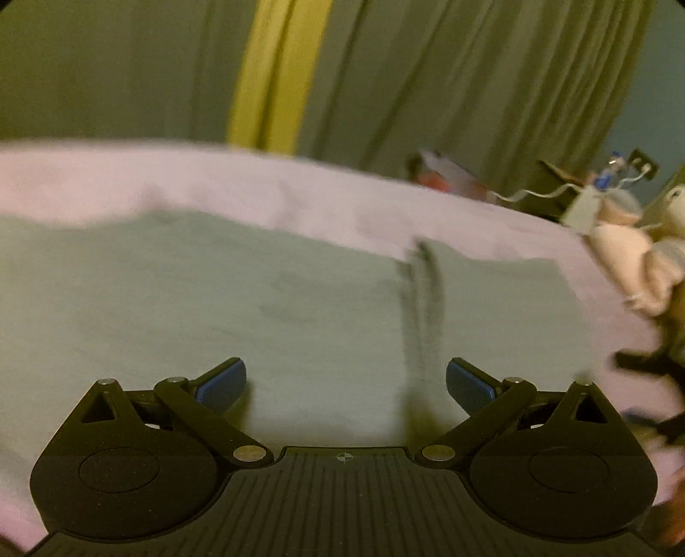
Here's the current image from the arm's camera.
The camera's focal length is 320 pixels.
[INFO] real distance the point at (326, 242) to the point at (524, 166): 1361 mm
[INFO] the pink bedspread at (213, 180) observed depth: 339 mm
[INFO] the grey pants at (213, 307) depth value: 210 mm
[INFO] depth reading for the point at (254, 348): 202 mm
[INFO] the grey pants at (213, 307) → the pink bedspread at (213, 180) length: 197 mm
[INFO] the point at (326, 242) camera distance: 307 mm
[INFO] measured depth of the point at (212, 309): 210 mm
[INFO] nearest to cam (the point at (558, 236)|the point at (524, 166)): the point at (558, 236)
